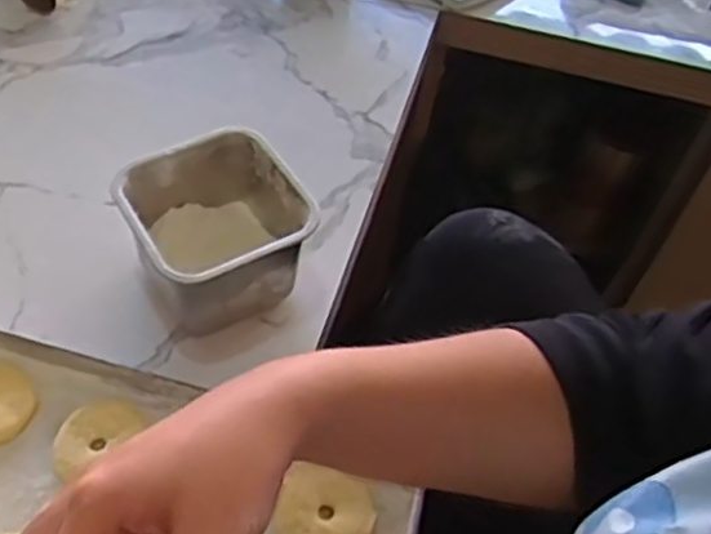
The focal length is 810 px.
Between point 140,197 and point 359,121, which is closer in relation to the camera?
point 140,197

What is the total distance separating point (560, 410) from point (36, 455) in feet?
1.080

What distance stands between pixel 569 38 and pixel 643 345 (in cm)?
52.3

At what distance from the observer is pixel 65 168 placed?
0.658 metres

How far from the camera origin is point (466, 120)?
1049 millimetres

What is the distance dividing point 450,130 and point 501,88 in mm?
88

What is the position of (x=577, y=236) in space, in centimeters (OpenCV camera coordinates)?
(29.0, -4.3, 109.6)

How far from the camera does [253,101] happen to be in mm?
737

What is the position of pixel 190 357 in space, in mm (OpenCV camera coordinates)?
(-119, 64, 575)

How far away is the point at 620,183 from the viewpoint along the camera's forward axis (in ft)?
3.390

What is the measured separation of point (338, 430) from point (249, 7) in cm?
60.1

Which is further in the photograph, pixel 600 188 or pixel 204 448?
pixel 600 188

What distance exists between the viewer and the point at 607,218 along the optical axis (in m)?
1.068

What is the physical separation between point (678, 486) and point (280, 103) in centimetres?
54.0

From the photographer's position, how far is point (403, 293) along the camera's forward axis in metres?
0.572

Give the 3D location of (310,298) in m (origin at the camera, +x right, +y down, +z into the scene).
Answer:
(-0.034, 0.022, 0.600)

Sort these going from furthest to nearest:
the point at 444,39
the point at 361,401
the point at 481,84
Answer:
the point at 481,84
the point at 444,39
the point at 361,401

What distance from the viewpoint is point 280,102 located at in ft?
2.433

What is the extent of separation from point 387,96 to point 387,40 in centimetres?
7.5

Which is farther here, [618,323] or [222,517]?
[618,323]

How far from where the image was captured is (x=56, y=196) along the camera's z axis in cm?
63.8

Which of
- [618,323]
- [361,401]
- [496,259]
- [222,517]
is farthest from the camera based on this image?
[496,259]

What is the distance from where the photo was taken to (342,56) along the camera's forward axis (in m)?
0.778
